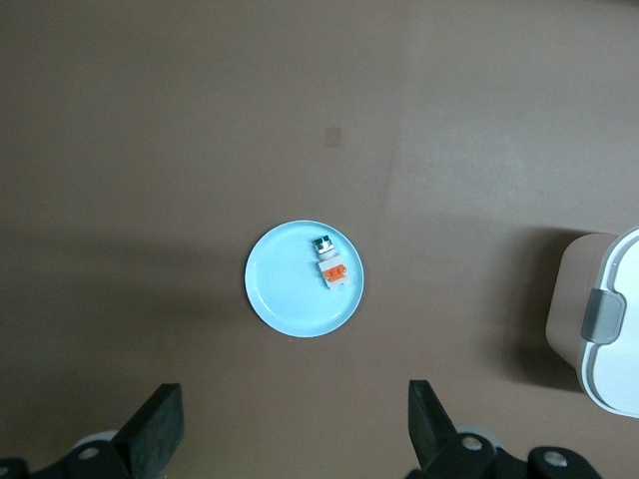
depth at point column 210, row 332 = 24.8 in
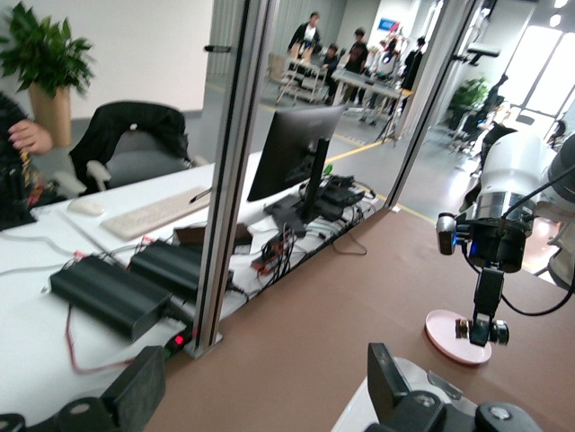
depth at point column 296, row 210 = 53.3 in
